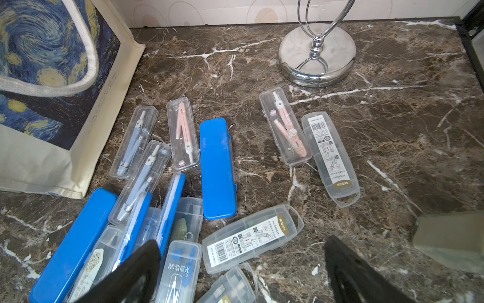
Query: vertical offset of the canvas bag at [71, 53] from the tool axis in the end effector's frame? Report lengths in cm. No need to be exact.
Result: 10 centimeters up
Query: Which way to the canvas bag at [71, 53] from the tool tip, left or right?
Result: left
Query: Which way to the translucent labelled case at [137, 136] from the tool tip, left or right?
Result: left
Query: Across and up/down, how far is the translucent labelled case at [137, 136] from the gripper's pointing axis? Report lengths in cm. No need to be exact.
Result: 20 centimeters left, 3 centimeters down
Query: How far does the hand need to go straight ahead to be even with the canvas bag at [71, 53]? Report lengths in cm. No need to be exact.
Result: 22 centimeters
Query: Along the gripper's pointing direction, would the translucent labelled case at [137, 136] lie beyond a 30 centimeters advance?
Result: nope
